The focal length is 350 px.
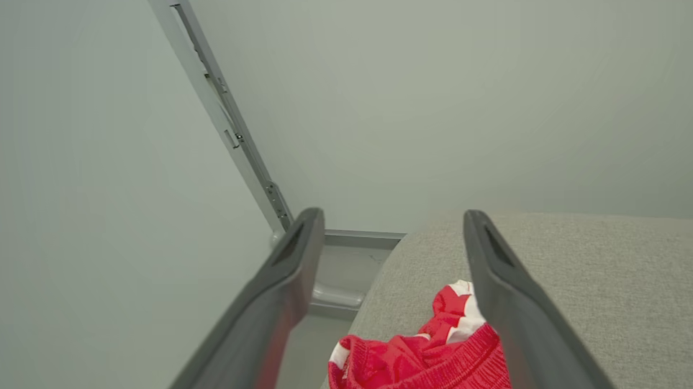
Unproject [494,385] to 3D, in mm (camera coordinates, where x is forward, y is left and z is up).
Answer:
(217, -97, -125)

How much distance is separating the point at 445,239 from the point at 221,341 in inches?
14.89

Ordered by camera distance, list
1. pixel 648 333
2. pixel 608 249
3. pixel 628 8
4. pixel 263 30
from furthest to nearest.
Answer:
pixel 263 30 → pixel 628 8 → pixel 608 249 → pixel 648 333

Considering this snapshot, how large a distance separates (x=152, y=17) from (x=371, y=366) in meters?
0.543

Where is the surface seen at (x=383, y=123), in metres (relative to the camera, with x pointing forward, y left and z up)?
(0.721, -0.076, 0.147)

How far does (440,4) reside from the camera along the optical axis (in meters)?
0.548

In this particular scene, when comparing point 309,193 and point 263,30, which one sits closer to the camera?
point 263,30

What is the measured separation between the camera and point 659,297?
254mm

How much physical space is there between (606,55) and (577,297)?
0.403m

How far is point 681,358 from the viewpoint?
21.1 centimetres

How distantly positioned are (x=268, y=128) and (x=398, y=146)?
1.079 feet

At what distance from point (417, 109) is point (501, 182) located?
0.223 meters

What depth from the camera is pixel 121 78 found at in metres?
0.491

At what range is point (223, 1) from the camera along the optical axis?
28.28 inches

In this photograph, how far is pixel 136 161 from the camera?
1.684 feet

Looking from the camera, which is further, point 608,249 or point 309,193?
point 309,193

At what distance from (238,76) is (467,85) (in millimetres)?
503

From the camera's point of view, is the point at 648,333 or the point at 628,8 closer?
the point at 648,333

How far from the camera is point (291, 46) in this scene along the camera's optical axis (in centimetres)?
71.1

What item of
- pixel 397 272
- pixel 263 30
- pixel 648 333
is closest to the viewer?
pixel 648 333

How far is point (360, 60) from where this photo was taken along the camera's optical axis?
665mm

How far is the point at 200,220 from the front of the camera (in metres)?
0.601

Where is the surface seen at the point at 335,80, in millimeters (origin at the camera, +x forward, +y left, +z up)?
(711, 20, 227)
